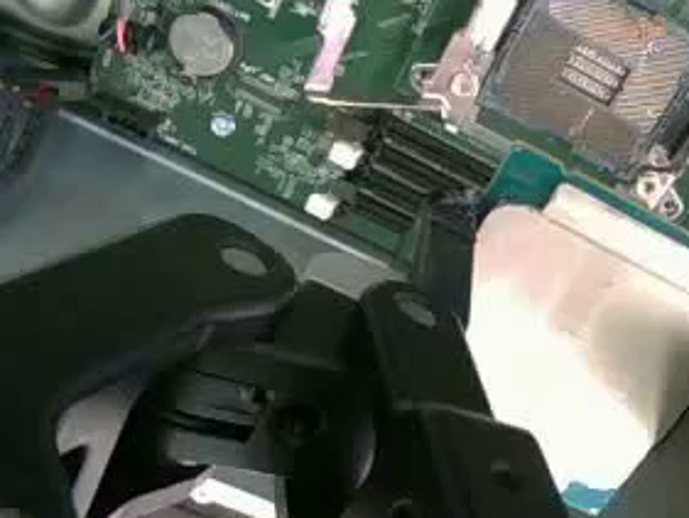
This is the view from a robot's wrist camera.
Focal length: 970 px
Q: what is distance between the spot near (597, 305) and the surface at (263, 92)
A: Around 0.204 metres.
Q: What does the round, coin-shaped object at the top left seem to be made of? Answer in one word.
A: Metal
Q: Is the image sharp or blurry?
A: The image is rather blurry, with fine details smeared.
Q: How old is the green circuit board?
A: I can't tell the circuit board's age from this photo.
